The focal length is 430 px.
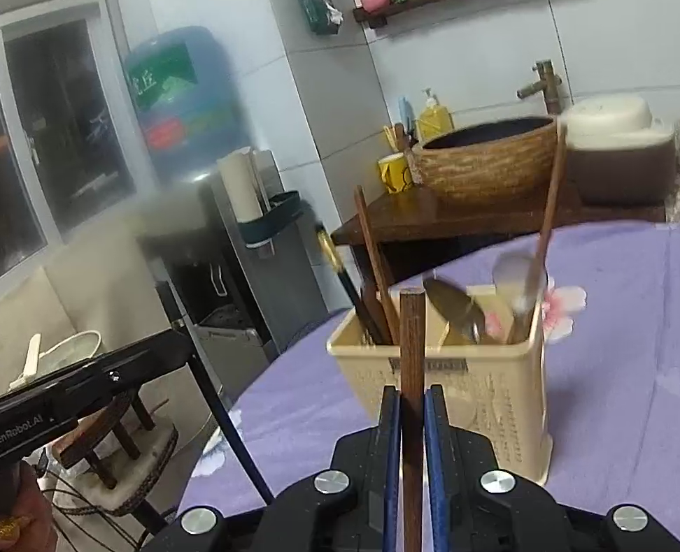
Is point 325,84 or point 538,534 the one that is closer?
point 538,534

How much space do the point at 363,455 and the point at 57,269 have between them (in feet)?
3.88

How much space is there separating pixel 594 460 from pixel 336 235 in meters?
0.89

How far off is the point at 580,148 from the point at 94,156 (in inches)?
51.03

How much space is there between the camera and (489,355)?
0.755ft

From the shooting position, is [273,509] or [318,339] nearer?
[273,509]

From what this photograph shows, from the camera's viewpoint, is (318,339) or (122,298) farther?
(122,298)

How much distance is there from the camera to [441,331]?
32.1 cm

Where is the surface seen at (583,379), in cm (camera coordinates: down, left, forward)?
(10.1, -23.4, 36.2)

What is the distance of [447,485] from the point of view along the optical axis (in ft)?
0.24

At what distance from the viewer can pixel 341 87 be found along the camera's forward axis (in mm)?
1157

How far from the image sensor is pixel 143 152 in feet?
3.96

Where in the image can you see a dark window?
(11, 146)

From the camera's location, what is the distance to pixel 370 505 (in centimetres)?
7.3

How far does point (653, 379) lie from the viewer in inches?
12.44

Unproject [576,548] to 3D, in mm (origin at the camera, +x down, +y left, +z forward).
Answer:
(49, -40, 56)

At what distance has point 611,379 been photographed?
345mm

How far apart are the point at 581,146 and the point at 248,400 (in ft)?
2.24
